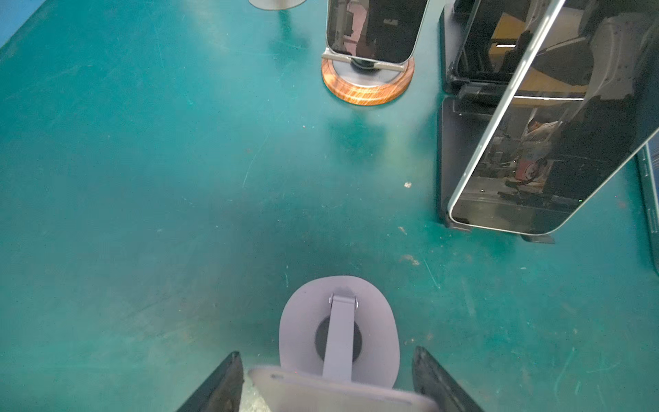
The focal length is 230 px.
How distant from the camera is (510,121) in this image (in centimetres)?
10.0

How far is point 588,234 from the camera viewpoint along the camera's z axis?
0.178 meters

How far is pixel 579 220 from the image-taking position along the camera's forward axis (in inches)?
7.13

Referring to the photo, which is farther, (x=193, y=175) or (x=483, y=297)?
(x=193, y=175)

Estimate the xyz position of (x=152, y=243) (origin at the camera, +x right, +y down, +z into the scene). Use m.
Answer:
(-0.140, 0.012, 0.187)

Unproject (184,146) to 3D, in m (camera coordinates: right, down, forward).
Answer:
(-0.132, -0.071, 0.216)

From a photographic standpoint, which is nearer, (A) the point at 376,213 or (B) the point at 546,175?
(B) the point at 546,175

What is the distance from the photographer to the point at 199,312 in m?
0.169

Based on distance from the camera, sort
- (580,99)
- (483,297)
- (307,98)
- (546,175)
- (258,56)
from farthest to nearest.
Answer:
(258,56) > (307,98) > (483,297) > (546,175) > (580,99)

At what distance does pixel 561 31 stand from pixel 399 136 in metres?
0.133

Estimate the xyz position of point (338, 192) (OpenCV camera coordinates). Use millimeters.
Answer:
(11, -27, 196)

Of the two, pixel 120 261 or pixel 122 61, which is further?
pixel 122 61

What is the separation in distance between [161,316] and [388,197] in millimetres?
193

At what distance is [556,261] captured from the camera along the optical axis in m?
0.172

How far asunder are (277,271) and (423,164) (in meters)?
0.149

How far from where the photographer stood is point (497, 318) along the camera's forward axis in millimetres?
161

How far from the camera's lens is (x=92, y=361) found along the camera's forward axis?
0.161 metres

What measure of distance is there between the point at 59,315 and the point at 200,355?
4.54 inches

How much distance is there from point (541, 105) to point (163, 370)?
0.822 feet

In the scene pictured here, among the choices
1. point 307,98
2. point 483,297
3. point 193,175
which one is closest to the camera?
point 483,297

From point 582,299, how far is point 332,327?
0.603ft

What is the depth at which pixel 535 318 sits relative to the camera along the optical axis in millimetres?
161

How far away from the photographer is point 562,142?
0.335 feet
